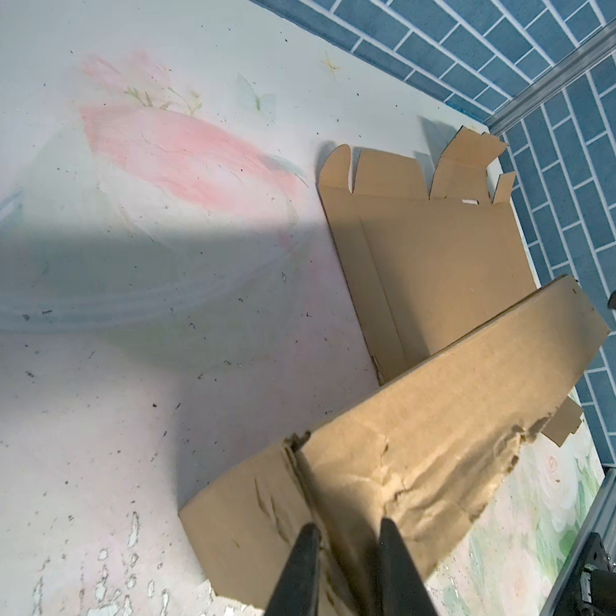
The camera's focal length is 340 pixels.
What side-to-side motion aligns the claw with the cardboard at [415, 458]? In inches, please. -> 0.9 inches to the right, more or less.
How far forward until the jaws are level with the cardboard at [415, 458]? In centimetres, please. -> Around 2.3 centimetres to go.
